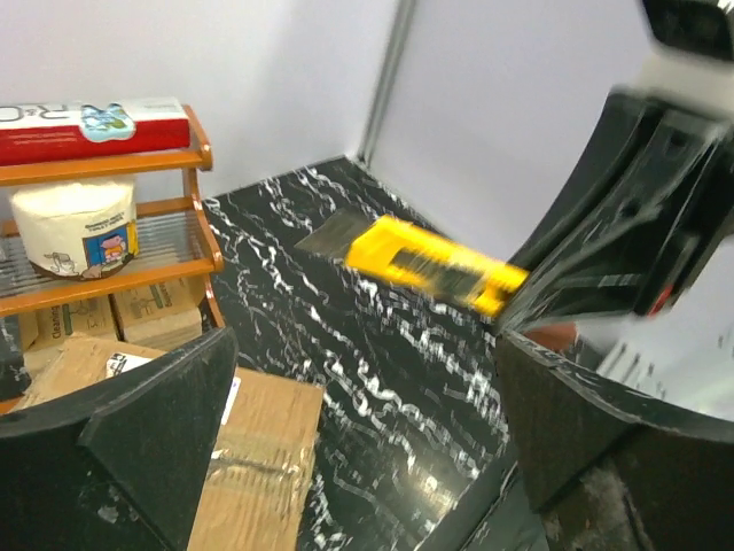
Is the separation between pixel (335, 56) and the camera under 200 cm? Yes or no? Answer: Yes
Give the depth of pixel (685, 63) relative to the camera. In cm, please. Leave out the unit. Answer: 19.4
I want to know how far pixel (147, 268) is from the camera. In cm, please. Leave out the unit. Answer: 55.5
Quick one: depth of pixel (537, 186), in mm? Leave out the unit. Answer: 884
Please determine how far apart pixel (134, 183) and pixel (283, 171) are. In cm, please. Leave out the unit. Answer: 53.6
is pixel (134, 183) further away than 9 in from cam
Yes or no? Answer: Yes
